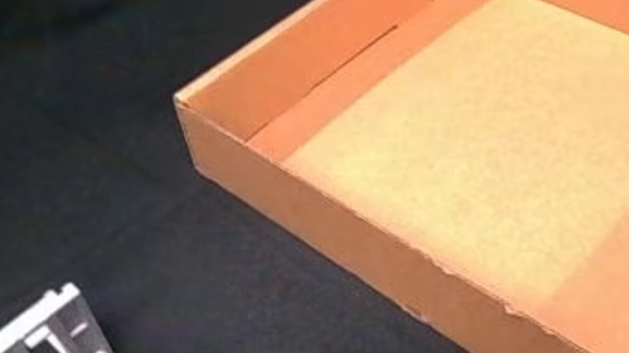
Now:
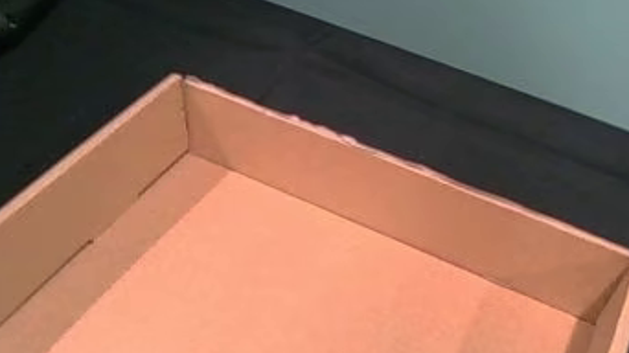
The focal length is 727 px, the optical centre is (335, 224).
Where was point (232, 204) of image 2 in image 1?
[508, 10]
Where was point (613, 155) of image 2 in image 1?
out of view
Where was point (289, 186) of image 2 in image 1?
out of view
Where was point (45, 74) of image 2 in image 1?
out of view
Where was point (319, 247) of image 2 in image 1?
[581, 42]
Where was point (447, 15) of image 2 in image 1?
out of view
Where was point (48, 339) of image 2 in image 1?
[369, 84]
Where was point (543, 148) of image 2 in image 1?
out of view
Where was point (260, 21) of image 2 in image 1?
out of view
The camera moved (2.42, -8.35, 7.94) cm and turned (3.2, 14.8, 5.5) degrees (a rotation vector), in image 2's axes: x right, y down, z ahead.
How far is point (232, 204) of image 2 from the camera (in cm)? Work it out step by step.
Same point in image 1: (508, 10)
Lens distortion: small
Without the rotation = (508, 10) rotated by (-3.2, -14.8, -5.5) degrees = (298, 52)
Parallax in y = 52 - 204 = -152 px
Pixels from centre = 52 - 224 = -172 px
Depth = (focal length * move down - pixels from centre * move ahead) / parallax = (727 * (-8.35) - (-172) * 7.94) / (-152) = (-6070.45 - (-1365.68)) / (-152) = -4704.77 / (-152) = 31.0 cm
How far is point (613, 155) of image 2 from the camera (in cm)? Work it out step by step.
Same point in image 1: out of view, so can't triangulate
Depth by eye: about 35.1 cm
